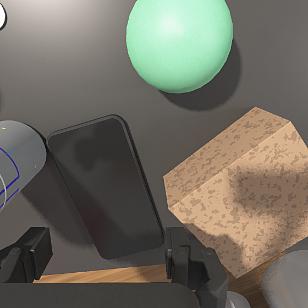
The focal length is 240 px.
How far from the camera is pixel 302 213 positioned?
0.18 meters

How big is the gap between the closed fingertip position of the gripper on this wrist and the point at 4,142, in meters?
0.10

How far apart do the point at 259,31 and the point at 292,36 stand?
0.03 m

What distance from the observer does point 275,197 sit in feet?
0.57

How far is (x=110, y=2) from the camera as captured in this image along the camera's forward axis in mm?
175

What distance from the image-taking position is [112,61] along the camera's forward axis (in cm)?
18.9

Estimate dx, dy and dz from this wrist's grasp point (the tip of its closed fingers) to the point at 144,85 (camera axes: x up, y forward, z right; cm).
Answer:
(11.4, 3.7, 2.2)

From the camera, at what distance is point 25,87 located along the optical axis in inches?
7.65

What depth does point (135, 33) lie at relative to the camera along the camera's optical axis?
136 millimetres

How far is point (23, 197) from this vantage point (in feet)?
0.76

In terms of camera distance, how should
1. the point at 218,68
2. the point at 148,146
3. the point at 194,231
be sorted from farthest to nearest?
the point at 148,146 > the point at 194,231 > the point at 218,68

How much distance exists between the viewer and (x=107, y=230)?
0.778ft

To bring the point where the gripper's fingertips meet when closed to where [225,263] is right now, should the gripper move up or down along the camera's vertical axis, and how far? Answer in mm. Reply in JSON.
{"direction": "down", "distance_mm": 31}

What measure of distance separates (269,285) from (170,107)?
0.729ft

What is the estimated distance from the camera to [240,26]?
7.23 inches

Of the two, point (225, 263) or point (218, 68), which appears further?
point (225, 263)

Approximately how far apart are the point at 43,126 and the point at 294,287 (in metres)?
0.28

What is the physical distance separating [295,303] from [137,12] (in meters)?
0.28

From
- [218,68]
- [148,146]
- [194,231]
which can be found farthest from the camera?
[148,146]

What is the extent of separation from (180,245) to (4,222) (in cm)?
19.3

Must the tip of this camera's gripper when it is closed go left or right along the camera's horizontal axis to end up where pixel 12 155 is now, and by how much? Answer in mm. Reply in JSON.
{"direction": "left", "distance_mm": 65}

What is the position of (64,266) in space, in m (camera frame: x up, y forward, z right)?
(-0.123, 0.262, -0.097)

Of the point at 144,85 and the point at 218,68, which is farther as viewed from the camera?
the point at 144,85

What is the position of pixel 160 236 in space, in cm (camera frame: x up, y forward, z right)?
(-8.3, 24.2, 0.6)

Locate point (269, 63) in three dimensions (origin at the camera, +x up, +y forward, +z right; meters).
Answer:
(0.073, 0.194, 0.093)

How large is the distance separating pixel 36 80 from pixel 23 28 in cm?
3.7
